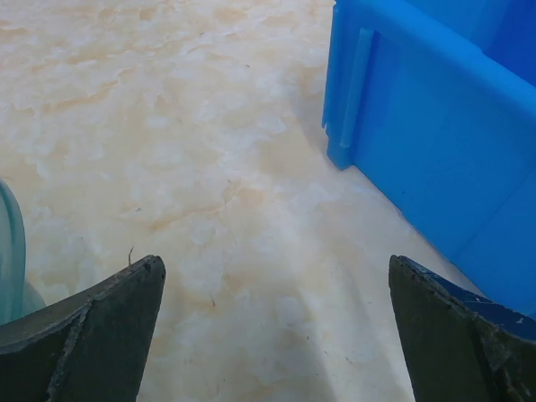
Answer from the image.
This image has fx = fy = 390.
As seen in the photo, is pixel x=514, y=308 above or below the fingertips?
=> Below.
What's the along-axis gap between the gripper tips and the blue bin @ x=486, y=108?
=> 1.3 in.
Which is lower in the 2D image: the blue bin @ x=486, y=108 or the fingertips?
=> The fingertips.
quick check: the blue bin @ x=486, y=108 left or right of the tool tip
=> Right.
